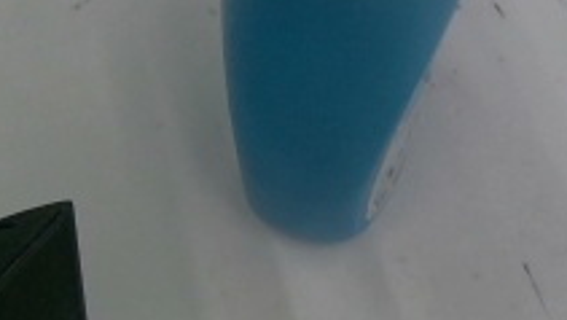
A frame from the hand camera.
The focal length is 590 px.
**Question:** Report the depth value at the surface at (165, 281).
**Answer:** Somewhere near 18.7 cm.

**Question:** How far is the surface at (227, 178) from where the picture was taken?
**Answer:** I'd estimate 20.2 cm.

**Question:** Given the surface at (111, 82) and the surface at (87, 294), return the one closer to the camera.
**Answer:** The nearer one is the surface at (87, 294).

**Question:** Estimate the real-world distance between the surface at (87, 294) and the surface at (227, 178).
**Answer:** roughly 5.9 cm

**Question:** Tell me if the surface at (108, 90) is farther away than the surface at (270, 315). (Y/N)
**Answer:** Y

